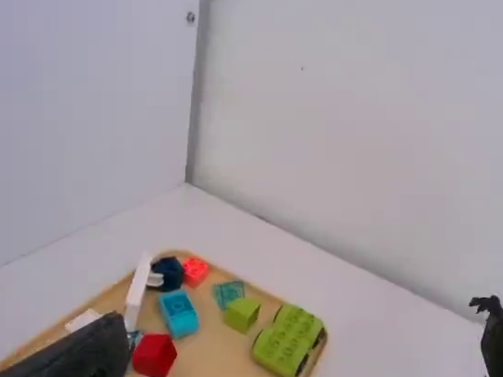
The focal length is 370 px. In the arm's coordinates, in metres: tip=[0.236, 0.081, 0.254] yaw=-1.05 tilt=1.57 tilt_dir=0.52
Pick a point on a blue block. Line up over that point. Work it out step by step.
Blue block: at (179, 313)
Spot straight below the gripper: below the picture
Error right in the picture ≈ -0.087 m
Error up in the picture ≈ 0.256 m
Picture right, in the arm's axes = (cos(yaw), sin(yaw)) = (cos(-1.05), sin(-1.05)) = (0.498, -0.867)
Picture up, in the arm's axes = (-sin(yaw), cos(yaw)) = (0.867, 0.498)
Move = error right × picture right + error up × picture up = -0.087 × (0.498, -0.867) + 0.256 × (0.867, 0.498) = (0.179, 0.203) m
Goal = tip + move = (0.236, 0.081) + (0.179, 0.203) = (0.415, 0.284) m
Distance to move = √(0.179² + 0.203²) = 0.271 m
Lined up before moving (within 0.02 m)? 0.271 ≥ 0.02, so no
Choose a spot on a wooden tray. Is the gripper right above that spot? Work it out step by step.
Wooden tray: at (225, 371)
Spot straight below the gripper: below the picture
Error right in the picture ≈ -0.019 m
Error up in the picture ≈ 0.204 m
Picture right, in the arm's axes = (cos(yaw), sin(yaw)) = (cos(-1.05), sin(-1.05)) = (0.498, -0.867)
Picture up, in the arm's axes = (-sin(yaw), cos(yaw)) = (0.867, 0.498)
Move = error right × picture right + error up × picture up = -0.019 × (0.498, -0.867) + 0.204 × (0.867, 0.498) = (0.167, 0.118) m
Goal = tip + move = (0.236, 0.081) + (0.167, 0.118) = (0.403, 0.199) m
Distance to move = √(0.167² + 0.118²) = 0.204 m
Lined up (within 0.02 m)? 0.204 ≥ 0.02, so no
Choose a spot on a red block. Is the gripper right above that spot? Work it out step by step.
Red block: at (155, 354)
Spot straight below the gripper: below the picture
Error right in the picture ≈ -0.092 m
Error up in the picture ≈ 0.189 m
Picture right, in the arm's axes = (cos(yaw), sin(yaw)) = (cos(-1.05), sin(-1.05)) = (0.498, -0.867)
Picture up, in the arm's axes = (-sin(yaw), cos(yaw)) = (0.867, 0.498)
Move = error right × picture right + error up × picture up = -0.092 × (0.498, -0.867) + 0.189 × (0.867, 0.498) = (0.118, 0.174) m
Goal = tip + move = (0.236, 0.081) + (0.118, 0.174) = (0.354, 0.255) m
Distance to move = √(0.118² + 0.174²) = 0.210 m
Lined up (within 0.02 m)? 0.210 ≥ 0.02, so no
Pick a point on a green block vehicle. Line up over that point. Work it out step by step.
Green block vehicle: at (288, 341)
Spot straight below the gripper: below the picture
Error right in the picture ≈ 0.045 m
Error up in the picture ≈ 0.238 m
Picture right, in the arm's axes = (cos(yaw), sin(yaw)) = (cos(-1.05), sin(-1.05)) = (0.498, -0.867)
Picture up, in the arm's axes = (-sin(yaw), cos(yaw)) = (0.867, 0.498)
Move = error right × picture right + error up × picture up = 0.045 × (0.498, -0.867) + 0.238 × (0.867, 0.498) = (0.229, 0.080) m
Goal = tip + move = (0.236, 0.081) + (0.229, 0.080) = (0.465, 0.161) m
Distance to move = √(0.229² + 0.080²) = 0.243 m
Lined up before moving (within 0.02 m)? 0.243 ≥ 0.02, so no
